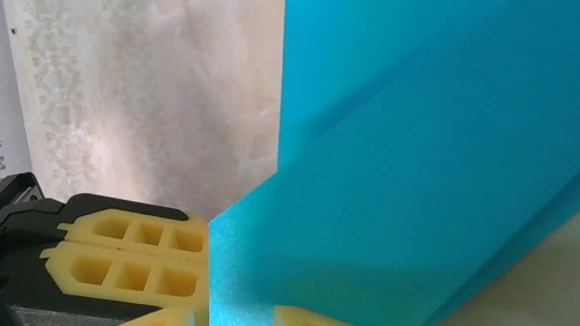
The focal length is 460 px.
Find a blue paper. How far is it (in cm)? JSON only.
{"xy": [385, 216], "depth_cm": 7.6}
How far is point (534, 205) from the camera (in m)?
0.068
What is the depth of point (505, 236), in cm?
7.1
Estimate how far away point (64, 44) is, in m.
0.332
